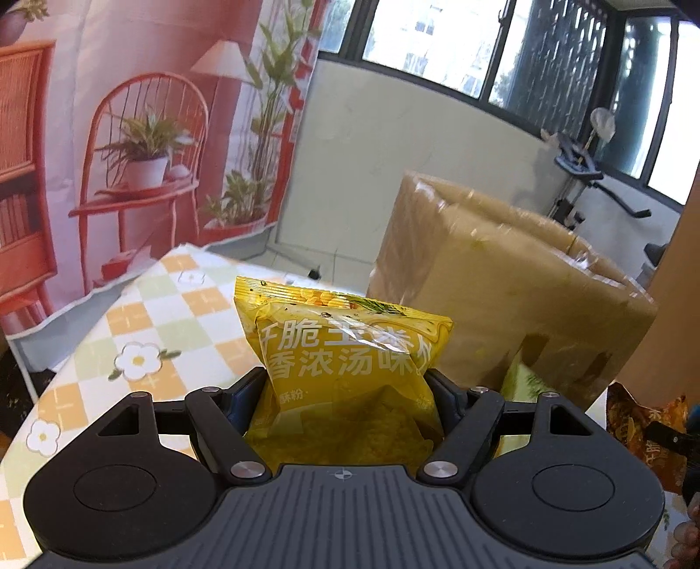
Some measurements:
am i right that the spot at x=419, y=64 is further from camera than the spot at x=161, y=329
yes
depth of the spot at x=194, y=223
1.010 m
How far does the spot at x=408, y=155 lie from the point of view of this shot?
1.480 m
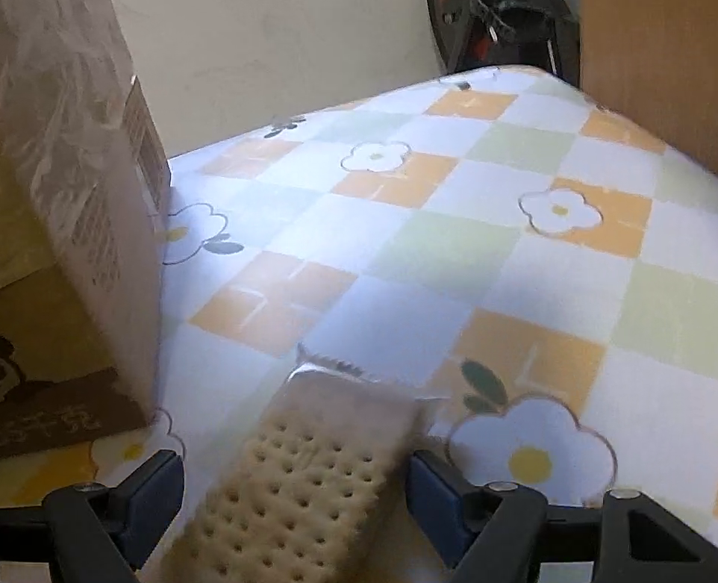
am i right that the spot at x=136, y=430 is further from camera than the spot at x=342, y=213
no
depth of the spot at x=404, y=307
0.226 m
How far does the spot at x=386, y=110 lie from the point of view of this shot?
0.378 m
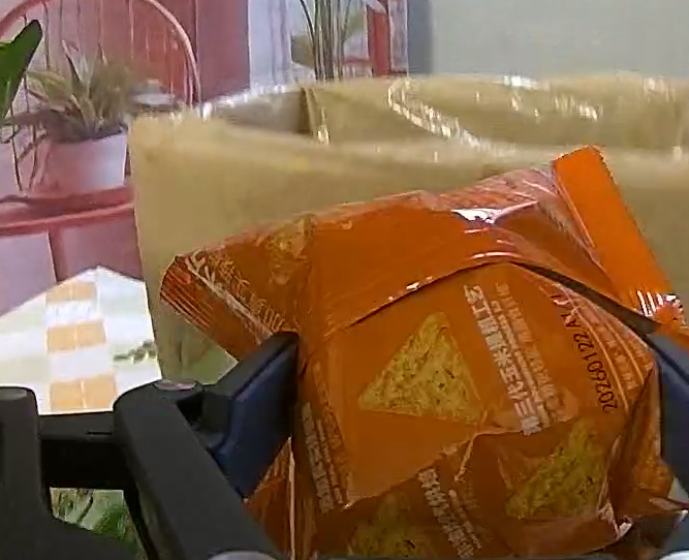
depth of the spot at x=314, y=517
0.115 m
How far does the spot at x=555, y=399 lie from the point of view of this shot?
0.110 m
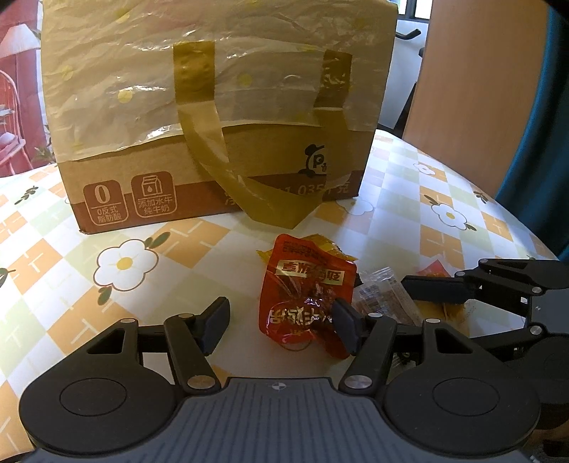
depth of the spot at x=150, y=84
0.140 m
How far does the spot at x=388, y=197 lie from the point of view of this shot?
0.301 m
